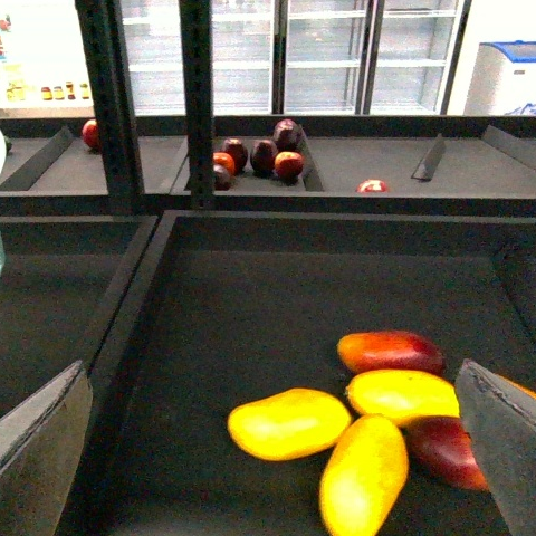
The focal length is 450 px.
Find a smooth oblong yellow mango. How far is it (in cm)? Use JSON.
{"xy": [297, 423], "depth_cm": 46.6}
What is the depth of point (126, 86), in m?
0.78
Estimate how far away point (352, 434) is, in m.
0.45
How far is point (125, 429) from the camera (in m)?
0.53
